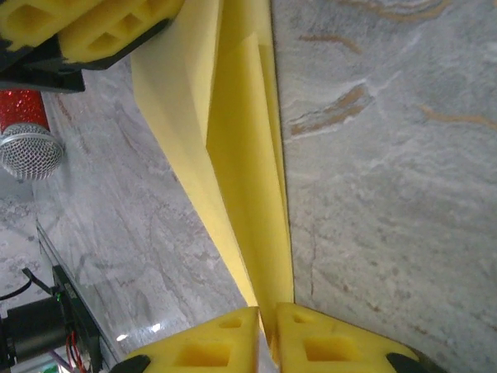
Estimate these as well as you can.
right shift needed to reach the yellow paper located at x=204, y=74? No.
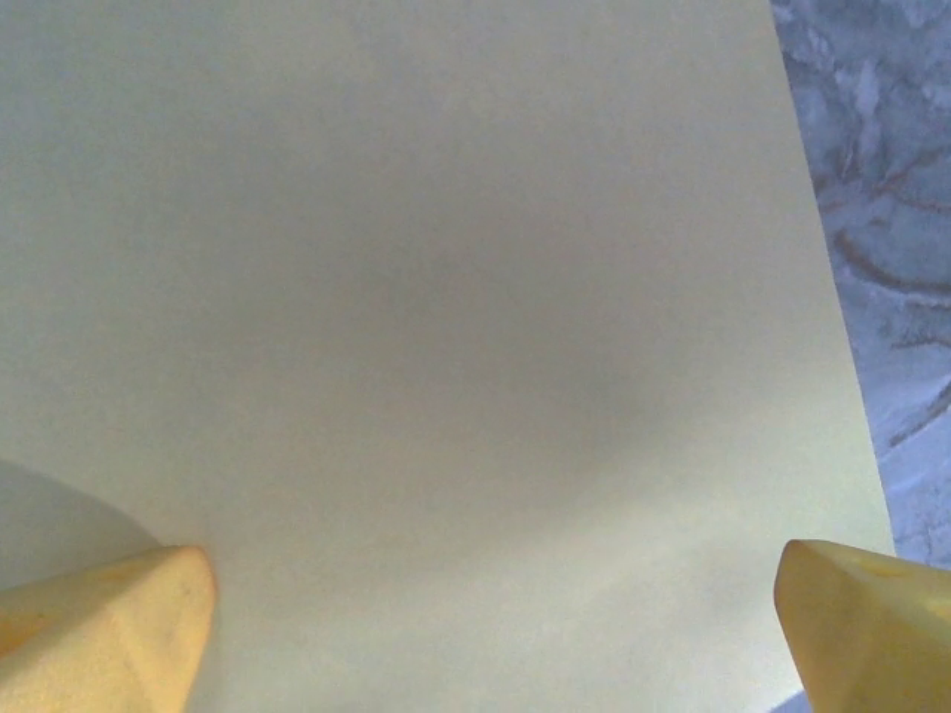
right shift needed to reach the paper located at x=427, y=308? No.
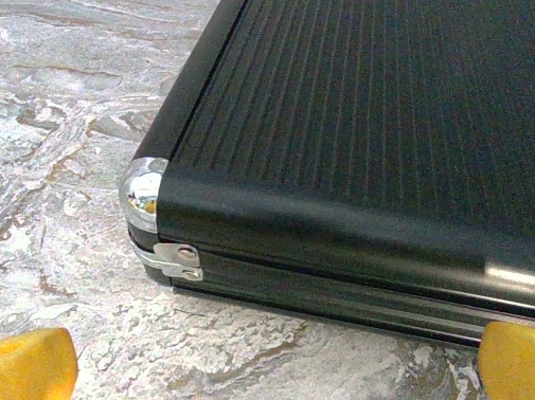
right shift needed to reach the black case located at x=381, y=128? Yes.
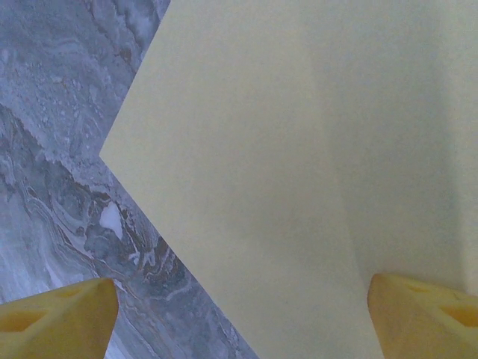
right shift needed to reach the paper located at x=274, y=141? Yes.
